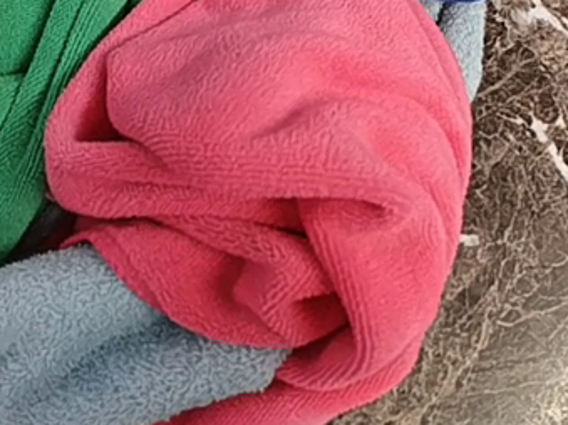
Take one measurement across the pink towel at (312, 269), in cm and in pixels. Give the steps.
Real size: about 8.9 cm
Edge pixels: (111, 263), (447, 273)
Size in the image = sqrt((447 - 111)^2 + (273 - 263)^2) = 336 px
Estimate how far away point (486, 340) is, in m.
0.211
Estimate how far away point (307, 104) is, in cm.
14.1
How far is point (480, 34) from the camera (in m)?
0.207
